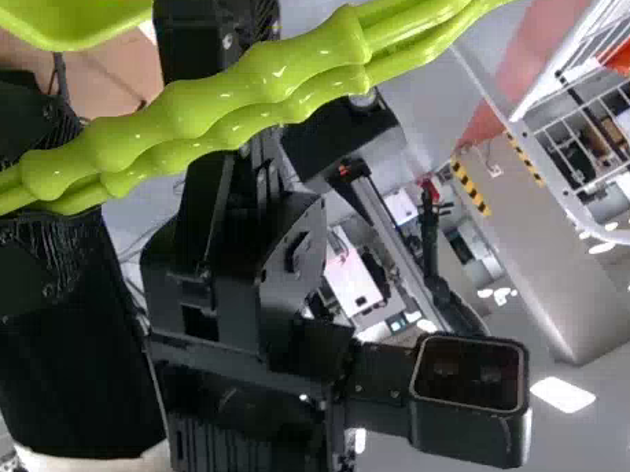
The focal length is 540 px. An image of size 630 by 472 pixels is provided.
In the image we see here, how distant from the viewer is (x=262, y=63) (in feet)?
0.385

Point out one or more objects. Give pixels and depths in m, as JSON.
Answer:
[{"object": "handles", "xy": [229, 96], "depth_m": 0.121}]

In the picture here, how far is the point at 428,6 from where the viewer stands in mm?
122

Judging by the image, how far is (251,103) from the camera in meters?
0.122

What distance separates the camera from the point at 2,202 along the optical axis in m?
0.143
